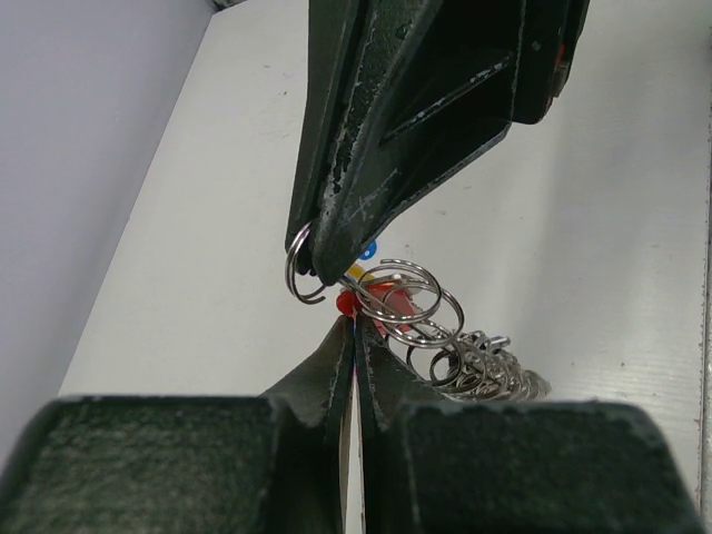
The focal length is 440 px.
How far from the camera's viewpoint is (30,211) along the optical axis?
578 mm

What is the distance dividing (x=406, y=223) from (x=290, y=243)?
0.30 metres

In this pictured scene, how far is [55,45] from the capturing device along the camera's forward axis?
1.937ft

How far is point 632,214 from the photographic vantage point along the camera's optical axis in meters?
0.30

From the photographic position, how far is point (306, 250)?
108 millimetres

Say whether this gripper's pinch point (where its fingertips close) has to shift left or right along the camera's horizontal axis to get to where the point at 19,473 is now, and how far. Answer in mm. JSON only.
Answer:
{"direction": "left", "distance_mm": 24}

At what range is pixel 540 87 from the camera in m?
0.13

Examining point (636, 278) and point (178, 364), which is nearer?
point (636, 278)

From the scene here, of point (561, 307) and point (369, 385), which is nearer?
point (369, 385)

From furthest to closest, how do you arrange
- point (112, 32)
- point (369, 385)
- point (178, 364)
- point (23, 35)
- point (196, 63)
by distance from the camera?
point (196, 63), point (112, 32), point (23, 35), point (178, 364), point (369, 385)

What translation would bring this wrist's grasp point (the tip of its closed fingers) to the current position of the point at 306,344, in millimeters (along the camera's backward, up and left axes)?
(-261, -50, 47)

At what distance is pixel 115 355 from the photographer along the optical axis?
1.835 feet

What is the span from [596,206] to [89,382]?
0.61m

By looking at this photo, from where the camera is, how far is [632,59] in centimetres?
34.4

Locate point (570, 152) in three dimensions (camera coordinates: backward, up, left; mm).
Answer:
(-343, 94, -169)

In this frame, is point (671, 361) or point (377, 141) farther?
point (671, 361)

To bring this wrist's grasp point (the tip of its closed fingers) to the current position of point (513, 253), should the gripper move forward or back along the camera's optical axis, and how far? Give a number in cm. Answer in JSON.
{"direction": "forward", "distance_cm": 19.0}

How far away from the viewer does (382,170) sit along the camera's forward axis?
110 mm

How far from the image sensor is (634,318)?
28.3cm

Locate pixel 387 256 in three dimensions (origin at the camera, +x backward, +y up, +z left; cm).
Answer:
(-39.8, 1.4, -2.8)

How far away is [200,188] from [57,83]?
0.816 ft

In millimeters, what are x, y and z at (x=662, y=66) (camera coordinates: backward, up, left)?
(-330, 157, -234)

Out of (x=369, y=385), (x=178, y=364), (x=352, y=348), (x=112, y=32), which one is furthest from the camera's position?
(x=112, y=32)

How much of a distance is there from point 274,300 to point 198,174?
26.4 centimetres

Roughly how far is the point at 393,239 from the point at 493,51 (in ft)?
0.94

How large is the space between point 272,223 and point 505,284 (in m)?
0.27

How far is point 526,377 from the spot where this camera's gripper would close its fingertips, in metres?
0.20
